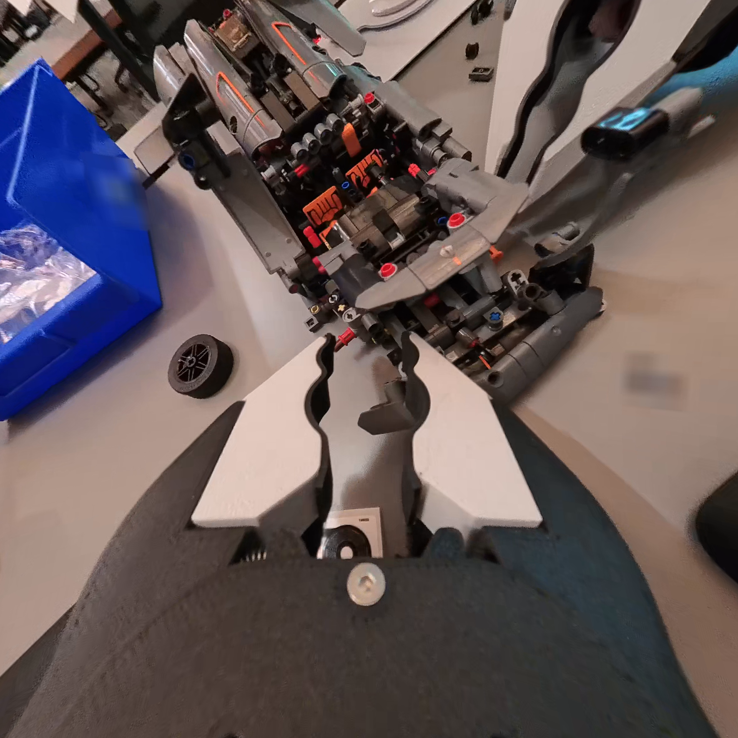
how far away is the spot at (x=35, y=554) from the camera in this shot
(Unit: cm)
21.0 centimetres
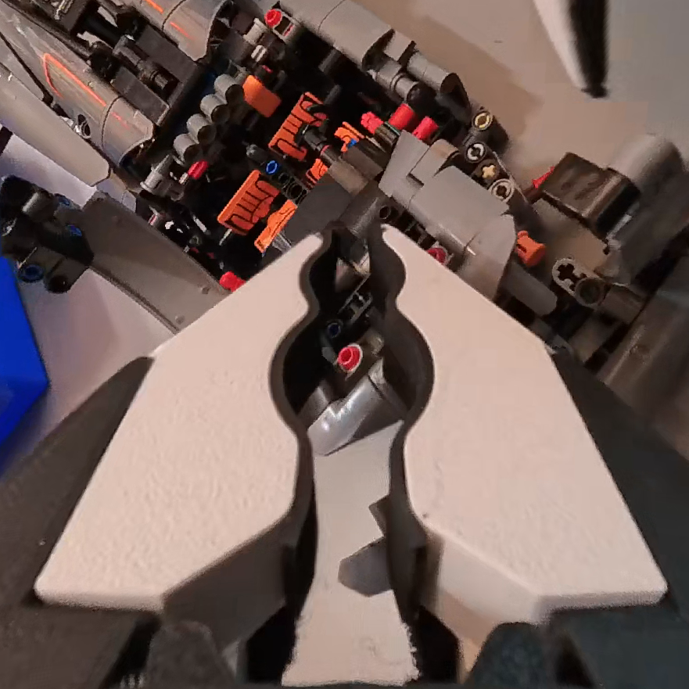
how far away is the spot at (x=307, y=321) from the camera in this shot
(Unit: cm)
10.3 centimetres
